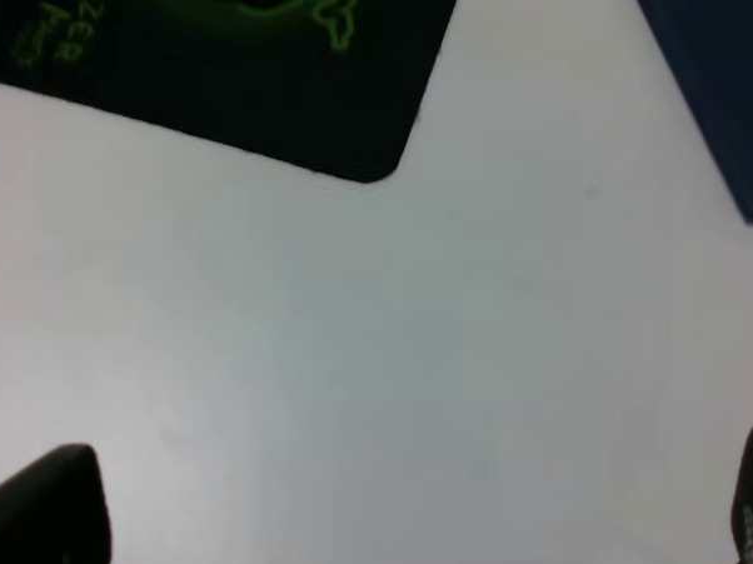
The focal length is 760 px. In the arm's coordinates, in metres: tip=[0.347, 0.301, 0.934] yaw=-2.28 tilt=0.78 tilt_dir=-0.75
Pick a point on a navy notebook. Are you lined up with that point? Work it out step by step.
Navy notebook: at (723, 44)
Where the gripper would land, going straight down: (380, 557)
Offset right in the picture ≈ 0.174 m
Offset up in the picture ≈ 0.243 m
Picture right, in the arm's axes = (cos(yaw), sin(yaw)) = (cos(-2.28), sin(-2.28)) = (-0.651, -0.759)
Picture up, in the arm's axes = (-sin(yaw), cos(yaw)) = (0.759, -0.651)
Move = offset right · picture right + offset up · picture up = 0.174 · (-0.651, -0.759) + 0.243 · (0.759, -0.651) = (0.071, -0.290) m
New position = tip + move = (0.347, 0.301) + (0.071, -0.290) = (0.418, 0.011) m
Distance to move = √(0.071² + (-0.290)²) = 0.299 m
Lined up (within 0.02 m)? 0.299 ≥ 0.02, so no
